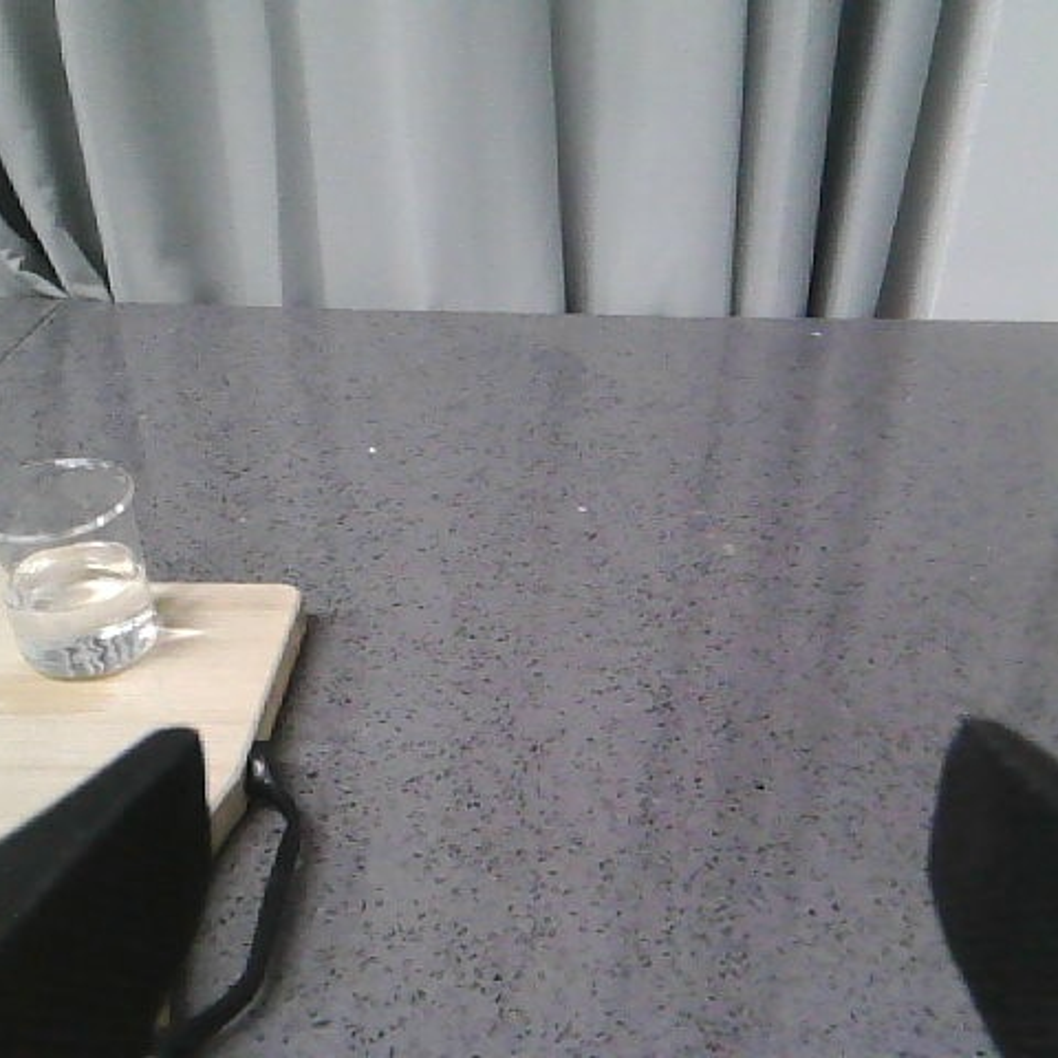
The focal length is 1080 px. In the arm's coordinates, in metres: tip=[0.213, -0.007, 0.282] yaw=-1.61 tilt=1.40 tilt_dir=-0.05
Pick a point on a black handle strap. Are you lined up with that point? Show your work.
Black handle strap: pixel (265, 792)
Going straight down, the gripper lands: below the image
Offset right in the image ≈ -0.090 m
Offset up in the image ≈ 0.161 m
Image right, in the arm's axes = (cos(yaw), sin(yaw)) = (cos(-1.61), sin(-1.61)) = (-0.039, -0.999)
Image up, in the arm's axes = (-sin(yaw), cos(yaw)) = (0.999, -0.039)
Move = offset right × image right + offset up × image up = -0.090 × (-0.039, -0.999) + 0.161 × (0.999, -0.039) = (0.164, 0.084) m
New position = tip + move = (0.213, -0.007) + (0.164, 0.084) = (0.377, 0.077) m
Length of the move = √(0.164² + 0.084²) = 0.184 m
Lined up (within 0.02 m)? 0.184 ≥ 0.02, so no
